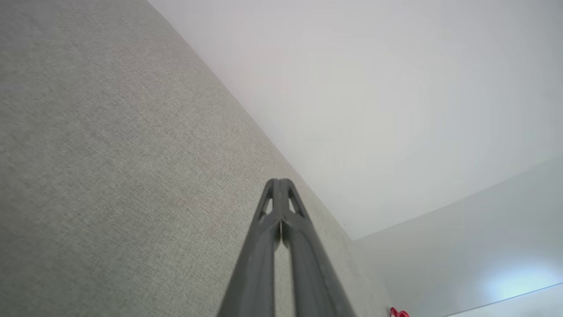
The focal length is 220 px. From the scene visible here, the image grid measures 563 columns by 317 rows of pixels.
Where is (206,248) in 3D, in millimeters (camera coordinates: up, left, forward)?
(-91, 67, 196)

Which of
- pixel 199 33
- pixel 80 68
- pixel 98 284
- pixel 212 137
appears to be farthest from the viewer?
pixel 199 33

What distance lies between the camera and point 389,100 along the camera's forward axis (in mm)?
583

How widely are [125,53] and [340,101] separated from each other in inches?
19.29

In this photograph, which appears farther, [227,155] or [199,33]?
[199,33]

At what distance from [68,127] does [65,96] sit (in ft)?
0.099

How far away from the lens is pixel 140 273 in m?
0.149

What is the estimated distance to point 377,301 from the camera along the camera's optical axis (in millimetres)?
465

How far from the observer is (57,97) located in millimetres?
162

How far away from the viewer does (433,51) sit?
1.671ft

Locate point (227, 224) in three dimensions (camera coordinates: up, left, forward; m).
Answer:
(-0.080, 0.055, 0.228)

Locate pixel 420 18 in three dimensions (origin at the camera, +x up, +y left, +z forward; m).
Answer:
(0.292, -0.316, 0.475)

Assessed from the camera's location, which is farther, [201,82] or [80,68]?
[201,82]

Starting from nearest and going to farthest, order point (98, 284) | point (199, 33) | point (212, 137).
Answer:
point (98, 284) → point (212, 137) → point (199, 33)

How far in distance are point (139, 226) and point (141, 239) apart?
10mm

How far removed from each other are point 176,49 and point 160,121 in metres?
0.180

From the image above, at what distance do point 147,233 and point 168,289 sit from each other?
45 mm

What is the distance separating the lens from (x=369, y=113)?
1.988 ft

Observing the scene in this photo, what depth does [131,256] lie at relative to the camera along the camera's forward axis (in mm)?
149

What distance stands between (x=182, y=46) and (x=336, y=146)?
0.480m

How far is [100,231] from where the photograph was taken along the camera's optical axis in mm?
142

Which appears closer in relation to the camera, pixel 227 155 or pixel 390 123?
pixel 227 155

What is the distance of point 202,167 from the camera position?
0.243 metres
